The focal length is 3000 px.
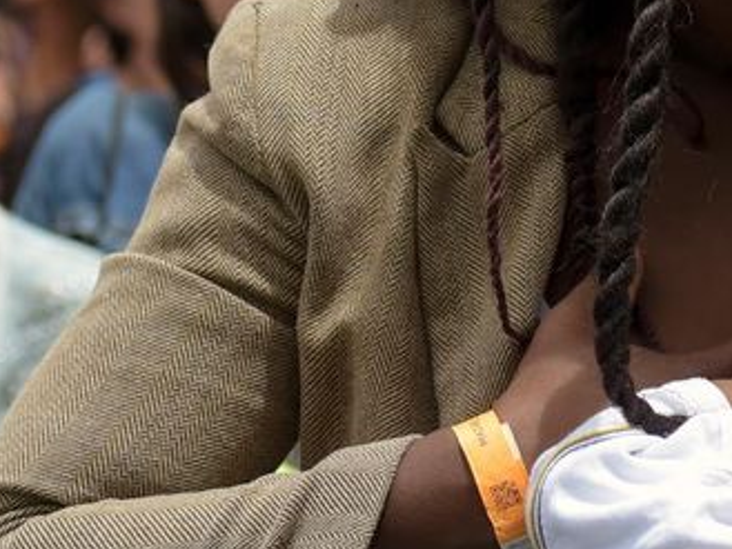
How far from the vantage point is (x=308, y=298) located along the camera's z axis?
101 inches

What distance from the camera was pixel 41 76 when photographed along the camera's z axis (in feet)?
25.9

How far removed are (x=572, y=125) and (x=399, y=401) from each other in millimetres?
278

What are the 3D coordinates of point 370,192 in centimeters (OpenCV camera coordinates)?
(0, -7, 254)

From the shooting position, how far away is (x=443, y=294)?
8.37 feet

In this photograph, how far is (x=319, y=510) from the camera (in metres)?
2.40

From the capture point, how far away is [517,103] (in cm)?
253

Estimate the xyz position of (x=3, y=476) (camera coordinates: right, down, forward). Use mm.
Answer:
(-306, 171, 2528)

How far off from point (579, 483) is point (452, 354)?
1.01 feet

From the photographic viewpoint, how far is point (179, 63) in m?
4.80

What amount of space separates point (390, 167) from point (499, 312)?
0.15 metres

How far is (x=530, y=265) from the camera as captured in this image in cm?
251

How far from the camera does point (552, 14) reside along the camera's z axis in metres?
2.55

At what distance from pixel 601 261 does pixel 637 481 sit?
21cm

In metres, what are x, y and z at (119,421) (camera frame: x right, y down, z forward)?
(-0.21, 0.12, 2.52)

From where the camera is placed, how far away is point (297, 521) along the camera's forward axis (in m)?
2.41

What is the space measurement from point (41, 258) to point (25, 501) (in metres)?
1.59

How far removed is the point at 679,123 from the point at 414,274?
0.85ft
